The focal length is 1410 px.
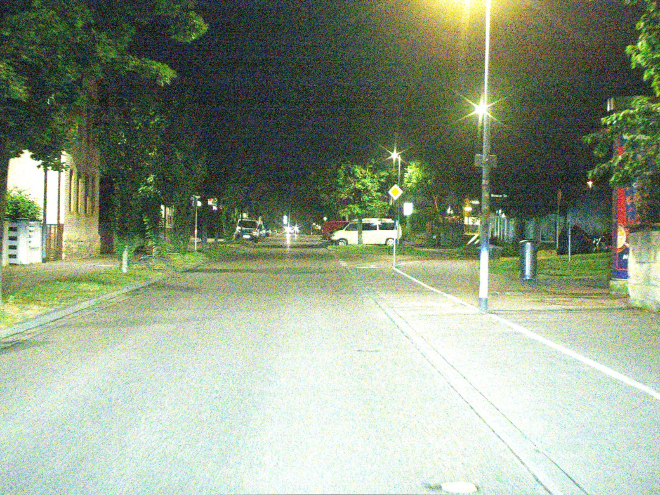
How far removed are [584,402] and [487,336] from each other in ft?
23.4

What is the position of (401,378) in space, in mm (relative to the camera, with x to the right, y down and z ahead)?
(739, 1343, 14526)

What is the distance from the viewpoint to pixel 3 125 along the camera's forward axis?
2198 cm

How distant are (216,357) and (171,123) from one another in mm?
32241

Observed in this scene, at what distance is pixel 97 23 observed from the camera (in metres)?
21.1

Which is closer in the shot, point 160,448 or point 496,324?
point 160,448

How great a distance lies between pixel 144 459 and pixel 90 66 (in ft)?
48.3

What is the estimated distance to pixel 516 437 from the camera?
10145mm

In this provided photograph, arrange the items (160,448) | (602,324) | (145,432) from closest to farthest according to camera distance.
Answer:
(160,448) < (145,432) < (602,324)

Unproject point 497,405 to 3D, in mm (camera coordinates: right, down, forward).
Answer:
(1417, 1327, 11971)

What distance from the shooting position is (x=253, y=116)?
7199 centimetres

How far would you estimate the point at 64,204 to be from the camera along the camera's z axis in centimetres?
5354

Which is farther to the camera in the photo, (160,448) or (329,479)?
(160,448)

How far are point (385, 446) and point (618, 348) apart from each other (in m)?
7.78

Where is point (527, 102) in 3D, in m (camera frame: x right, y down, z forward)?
(10.40, -7.62, 74.49)

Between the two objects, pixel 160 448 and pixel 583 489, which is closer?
pixel 583 489

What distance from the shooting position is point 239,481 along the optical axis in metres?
8.62

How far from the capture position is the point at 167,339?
64.0 feet

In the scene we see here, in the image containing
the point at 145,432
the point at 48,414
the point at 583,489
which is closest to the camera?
the point at 583,489

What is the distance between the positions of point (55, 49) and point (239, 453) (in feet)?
38.6

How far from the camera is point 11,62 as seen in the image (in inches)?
804

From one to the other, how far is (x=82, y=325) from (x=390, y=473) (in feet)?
45.2

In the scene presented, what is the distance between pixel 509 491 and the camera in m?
8.32
